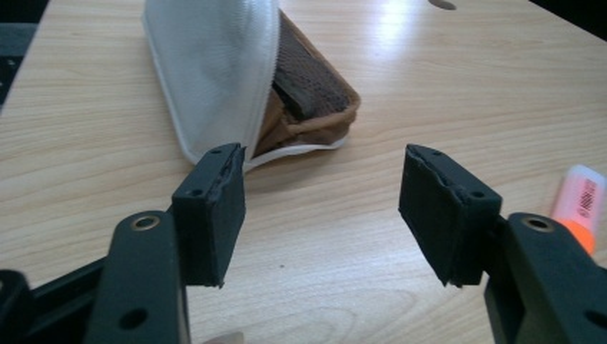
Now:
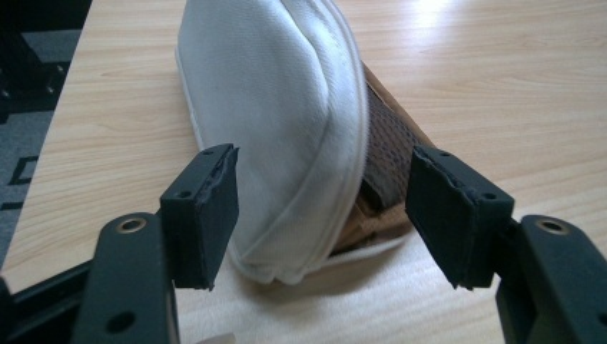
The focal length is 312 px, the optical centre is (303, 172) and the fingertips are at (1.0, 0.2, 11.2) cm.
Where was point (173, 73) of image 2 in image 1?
[139, 38]
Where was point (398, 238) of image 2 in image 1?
[322, 145]
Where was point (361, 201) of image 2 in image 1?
[285, 110]
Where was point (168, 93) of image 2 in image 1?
[134, 52]
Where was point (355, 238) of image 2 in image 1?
[280, 138]
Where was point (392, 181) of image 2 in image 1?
[310, 97]
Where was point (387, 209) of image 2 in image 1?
[307, 120]
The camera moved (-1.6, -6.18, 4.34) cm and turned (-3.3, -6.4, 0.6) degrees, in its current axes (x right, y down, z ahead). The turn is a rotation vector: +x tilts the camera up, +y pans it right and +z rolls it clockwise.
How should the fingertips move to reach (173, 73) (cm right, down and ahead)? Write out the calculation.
Match in image 1: (139, 38)
Lens distortion: small
Without the rotation = (139, 38) rotated by (3.3, 6.4, -0.6) degrees = (176, 25)
Shift in y = 25 - 73 = -48 px
Pixels from centre = 25 - 172 = -147 px
Depth = (focal length * move down - pixels from centre * move ahead) / shift = (312 * (-6.18) - (-147) * 4.34) / (-48) = (-1928.16 - (-637.98)) / (-48) = -1290.18 / (-48) = 26.9 cm
Right of the camera = (x - centre x) * depth / focal length = (173 - 303) * 26.9 / 312 = -11.2 cm
Down from the camera = (y - centre y) * depth / focal length = (73 - 172) * 26.9 / 312 = -8.5 cm
Offset = (right, down, depth) - fingertips = (-11.2, -8.5, 26.9) - (1.0, 0.2, 11.2) = (-12.2, -8.7, 15.7) cm
Is that point where the fingertips would close? no
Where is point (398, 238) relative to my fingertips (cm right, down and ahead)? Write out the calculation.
Match in image 1: (322, 145)
Lens distortion: small
Without the rotation = (322, 145) rotated by (3.3, 6.4, -0.6) degrees = (357, 126)
Shift in y = 126 - 238 = -112 px
Pixels from centre = 126 - 172 = -46 px
Depth = (focal length * move down - pixels from centre * move ahead) / shift = (312 * (-6.18) - (-46) * 4.34) / (-112) = (-1928.16 - (-199.64)) / (-112) = -1728.52 / (-112) = 15.4 cm
Right of the camera = (x - centre x) * depth / focal length = (398 - 303) * 15.4 / 312 = 4.7 cm
Down from the camera = (y - centre y) * depth / focal length = (238 - 172) * 15.4 / 312 = 3.3 cm
Offset = (right, down, depth) - fingertips = (4.7, 3.3, 15.4) - (1.0, 0.2, 11.2) = (3.7, 3.1, 4.2) cm
Is that point where the fingertips would close? no
